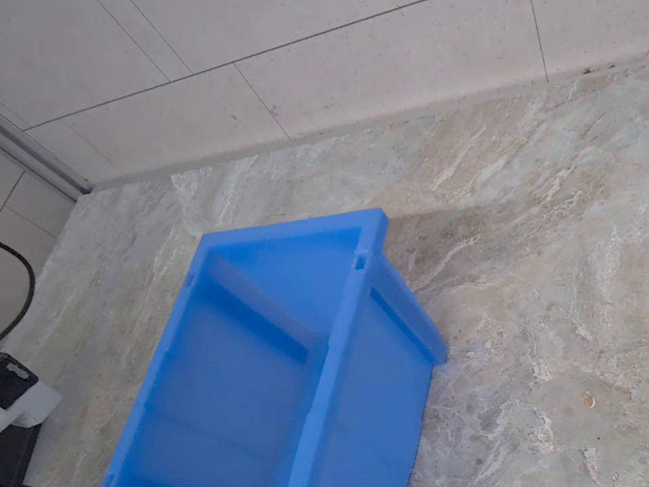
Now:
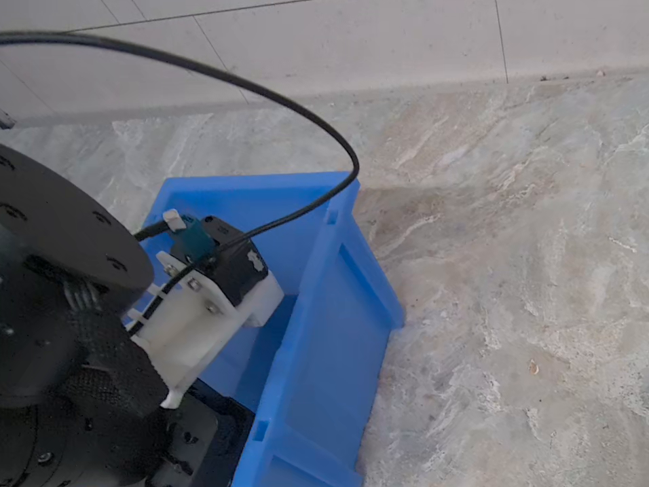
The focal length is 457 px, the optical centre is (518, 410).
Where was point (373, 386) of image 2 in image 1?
[418, 428]
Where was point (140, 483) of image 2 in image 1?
moved
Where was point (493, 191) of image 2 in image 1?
[536, 203]
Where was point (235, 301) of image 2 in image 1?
moved
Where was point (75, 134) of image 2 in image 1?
[142, 189]
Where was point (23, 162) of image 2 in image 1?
moved
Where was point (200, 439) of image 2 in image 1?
moved
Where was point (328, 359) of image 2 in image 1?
[366, 410]
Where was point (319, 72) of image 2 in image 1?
[354, 99]
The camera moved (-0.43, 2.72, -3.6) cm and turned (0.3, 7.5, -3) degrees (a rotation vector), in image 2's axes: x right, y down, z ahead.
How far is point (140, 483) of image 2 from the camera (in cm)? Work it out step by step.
In image 1: it moved, so can't triangulate
Depth by eye ~ 24.5 cm
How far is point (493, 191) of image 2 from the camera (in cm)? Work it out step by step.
In image 1: (536, 203)
Lens distortion: small, but non-square pixels can throw off triangulation
Depth by eye ~ 43.2 cm
